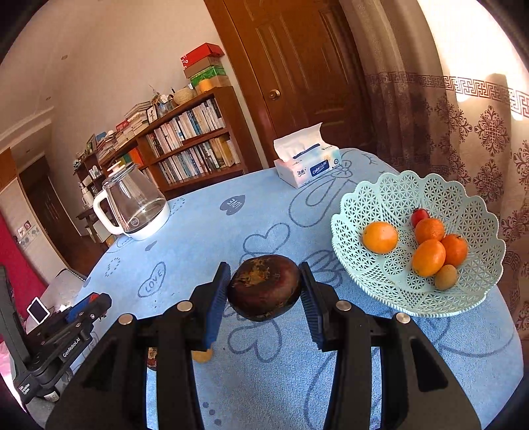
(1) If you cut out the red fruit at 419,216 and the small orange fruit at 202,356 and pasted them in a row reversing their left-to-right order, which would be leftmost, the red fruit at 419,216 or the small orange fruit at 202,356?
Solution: the red fruit
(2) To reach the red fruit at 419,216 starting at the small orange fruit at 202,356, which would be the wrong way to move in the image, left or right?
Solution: left
